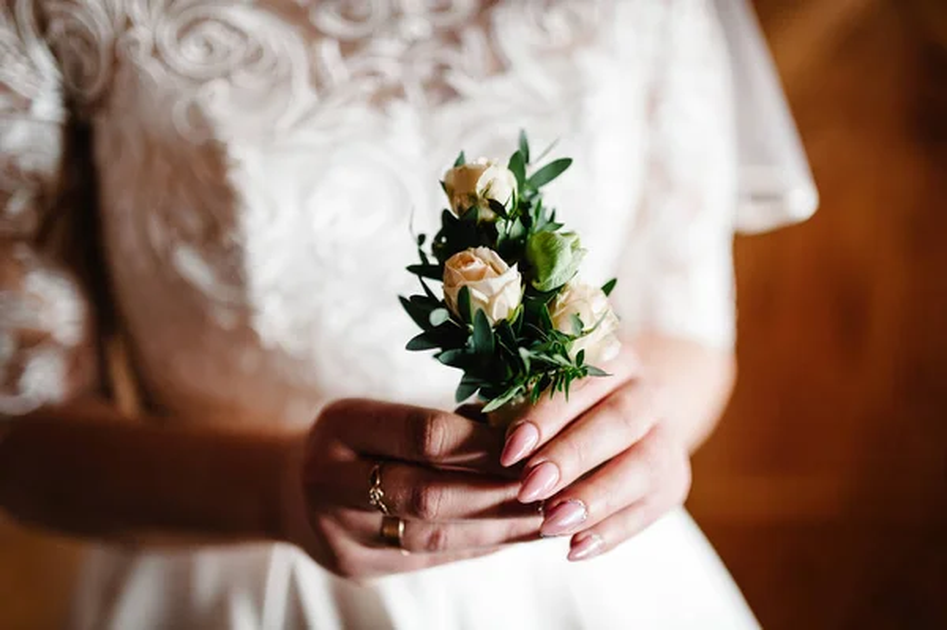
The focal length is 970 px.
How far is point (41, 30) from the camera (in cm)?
51.0
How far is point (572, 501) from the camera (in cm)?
40.8
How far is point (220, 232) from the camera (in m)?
0.524
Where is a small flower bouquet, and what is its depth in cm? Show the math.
Location: (509, 288)
Edges: (480, 161), (534, 401)
Size in the image = sqrt((534 - 480)**2 + (401 - 161)**2) = 246 px
Actual size ~ 9.5 cm
Depth = focal length * actual size / size in the image = 970 * 9.5 / 246 = 37.5 cm
